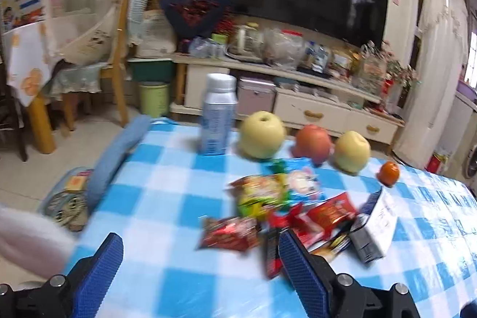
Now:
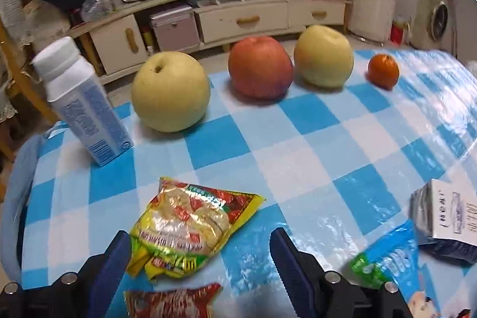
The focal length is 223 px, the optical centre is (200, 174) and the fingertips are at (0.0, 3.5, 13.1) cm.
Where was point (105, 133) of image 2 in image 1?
[221, 137]
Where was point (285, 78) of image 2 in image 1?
[323, 156]
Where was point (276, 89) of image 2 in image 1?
[316, 160]
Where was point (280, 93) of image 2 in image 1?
[317, 163]
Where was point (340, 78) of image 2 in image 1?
[356, 167]
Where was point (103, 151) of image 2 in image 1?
[213, 146]
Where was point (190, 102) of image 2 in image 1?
[272, 145]
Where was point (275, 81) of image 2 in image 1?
[318, 155]
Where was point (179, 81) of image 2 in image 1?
[272, 132]
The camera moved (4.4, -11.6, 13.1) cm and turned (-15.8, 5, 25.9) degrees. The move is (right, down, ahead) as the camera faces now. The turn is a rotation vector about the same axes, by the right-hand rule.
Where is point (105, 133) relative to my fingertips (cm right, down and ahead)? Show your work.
Same point in image 1: (221, 137)
Lens distortion: too large to triangulate
Depth by eye ≈ 19.9 cm
Right of the camera ≈ -9.2 cm
Down from the camera ≈ -4.0 cm
From the fingertips = (right, down, depth) − fingertips = (-9.2, -4.0, 19.9) − (0.0, 3.5, 13.1) = (-9.2, -7.5, 6.8) cm
Would closing now pinch that exact spot? no
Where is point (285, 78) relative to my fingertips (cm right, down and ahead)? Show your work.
Same point in image 1: (323, 156)
Lens distortion: too large to triangulate
Depth by eye ≈ 20.8 cm
Right of the camera ≈ 9.0 cm
Down from the camera ≈ -10.1 cm
From the fingertips = (right, down, depth) − fingertips = (9.0, -10.1, 20.8) − (0.0, 3.5, 13.1) = (9.0, -13.6, 7.7) cm
Would closing now pinch that exact spot? no
